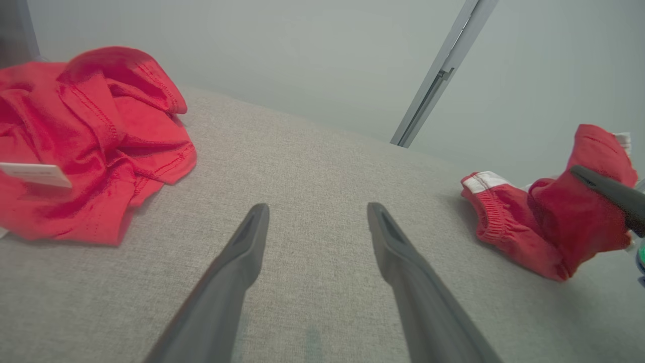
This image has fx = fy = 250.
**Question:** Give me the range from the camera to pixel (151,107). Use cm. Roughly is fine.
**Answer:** 23

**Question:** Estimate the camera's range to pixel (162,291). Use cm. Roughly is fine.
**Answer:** 15

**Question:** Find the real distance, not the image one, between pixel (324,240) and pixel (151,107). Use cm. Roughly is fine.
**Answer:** 21

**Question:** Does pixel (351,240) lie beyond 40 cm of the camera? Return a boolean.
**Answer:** False

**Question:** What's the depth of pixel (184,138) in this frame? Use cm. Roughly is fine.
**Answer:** 23

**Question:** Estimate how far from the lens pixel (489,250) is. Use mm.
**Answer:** 272

